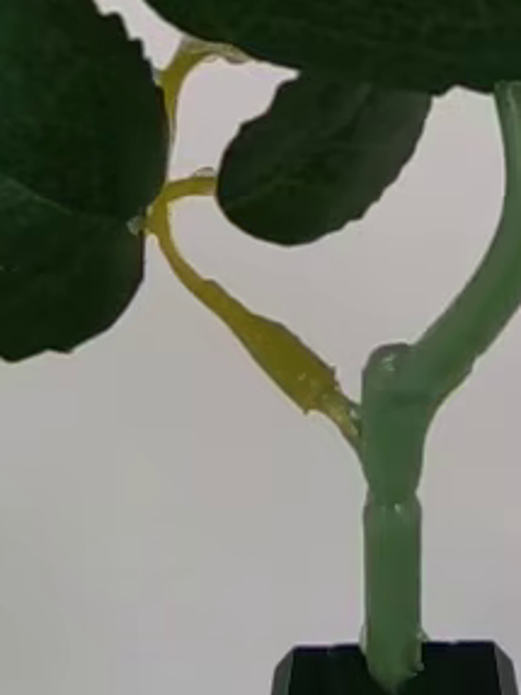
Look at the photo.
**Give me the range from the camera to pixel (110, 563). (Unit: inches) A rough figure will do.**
14

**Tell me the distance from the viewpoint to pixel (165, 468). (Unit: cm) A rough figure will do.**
34

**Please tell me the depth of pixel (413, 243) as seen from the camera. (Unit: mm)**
309

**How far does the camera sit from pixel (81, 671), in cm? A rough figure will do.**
36

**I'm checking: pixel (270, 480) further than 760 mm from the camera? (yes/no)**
no

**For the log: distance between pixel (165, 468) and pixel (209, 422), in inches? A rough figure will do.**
1

